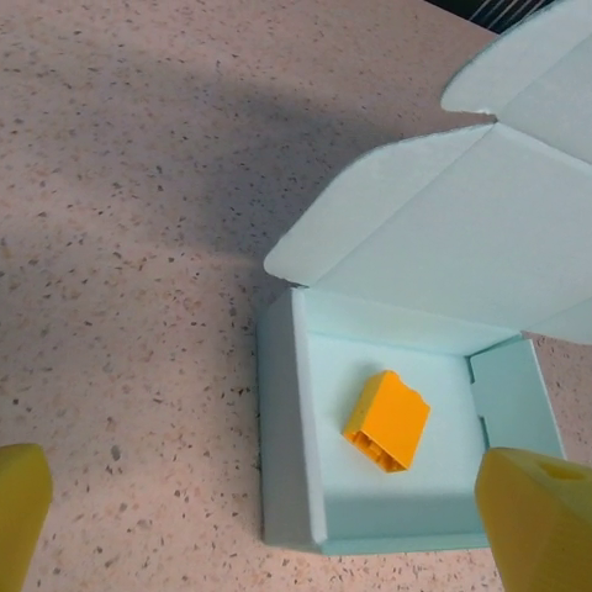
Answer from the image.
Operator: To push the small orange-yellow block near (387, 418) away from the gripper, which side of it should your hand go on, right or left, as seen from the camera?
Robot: left
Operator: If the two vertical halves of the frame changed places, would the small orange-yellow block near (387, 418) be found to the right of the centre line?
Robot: no
